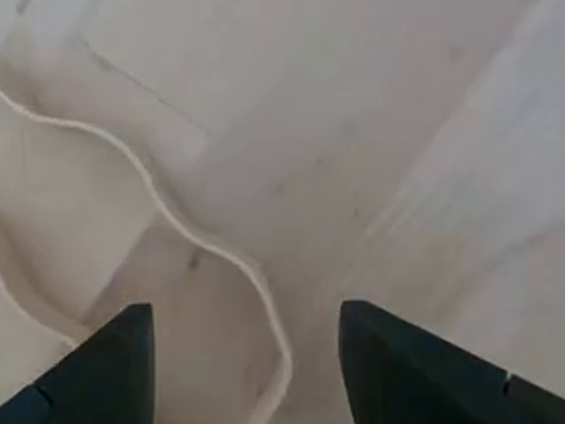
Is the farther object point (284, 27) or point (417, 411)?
point (284, 27)

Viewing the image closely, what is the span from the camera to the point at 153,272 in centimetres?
15.7

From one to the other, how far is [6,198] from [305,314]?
0.279 ft

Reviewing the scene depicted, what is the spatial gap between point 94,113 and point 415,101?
0.265 ft

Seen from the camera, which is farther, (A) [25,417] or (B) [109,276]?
(B) [109,276]

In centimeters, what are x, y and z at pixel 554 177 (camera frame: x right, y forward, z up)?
(6.3, 15.6, 0.8)

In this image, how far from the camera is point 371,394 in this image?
9.4 centimetres

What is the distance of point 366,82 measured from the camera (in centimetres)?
15.6

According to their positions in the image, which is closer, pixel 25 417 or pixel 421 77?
pixel 25 417

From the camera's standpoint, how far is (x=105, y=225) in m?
0.157

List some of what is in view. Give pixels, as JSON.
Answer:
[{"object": "tan rubber band", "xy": [56, 253]}]

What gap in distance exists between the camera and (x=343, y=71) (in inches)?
6.12

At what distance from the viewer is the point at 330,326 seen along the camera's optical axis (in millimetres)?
157

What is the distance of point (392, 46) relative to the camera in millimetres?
155

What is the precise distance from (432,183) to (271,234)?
41 millimetres

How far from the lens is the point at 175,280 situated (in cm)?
15.7

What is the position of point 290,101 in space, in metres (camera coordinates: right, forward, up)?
(0.001, 0.156, 0.027)

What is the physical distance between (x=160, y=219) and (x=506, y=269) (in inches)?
3.35
